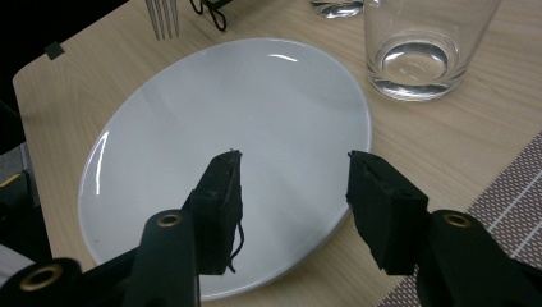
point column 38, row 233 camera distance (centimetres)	27.7
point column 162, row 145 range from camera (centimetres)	22.0
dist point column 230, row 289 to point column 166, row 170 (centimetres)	10.8
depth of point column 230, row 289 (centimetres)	12.9
